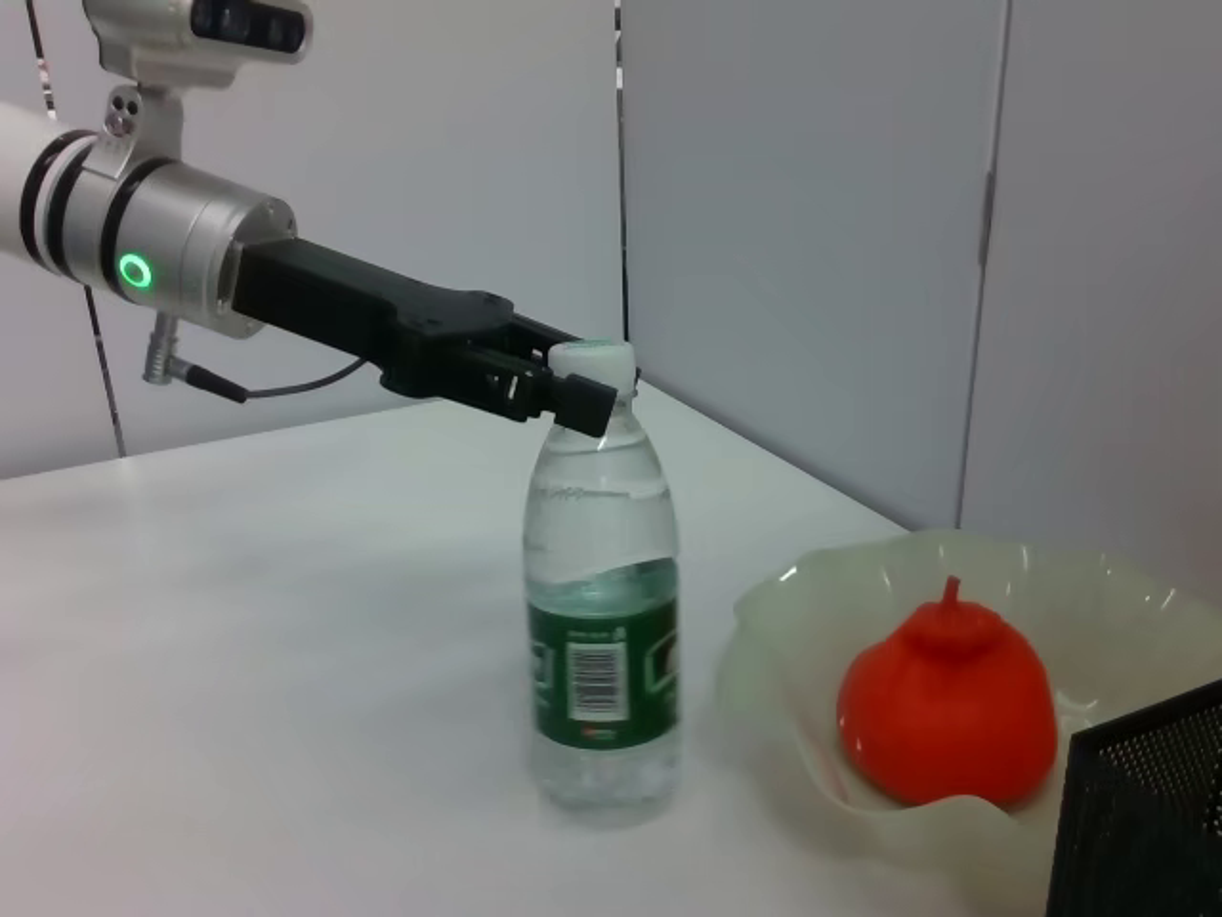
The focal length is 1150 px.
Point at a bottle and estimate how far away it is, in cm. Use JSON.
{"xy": [600, 543], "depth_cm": 42.6}
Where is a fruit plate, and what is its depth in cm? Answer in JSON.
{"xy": [1121, 640], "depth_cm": 51.5}
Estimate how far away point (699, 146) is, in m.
0.826
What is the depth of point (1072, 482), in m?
0.577
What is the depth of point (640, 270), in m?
0.947
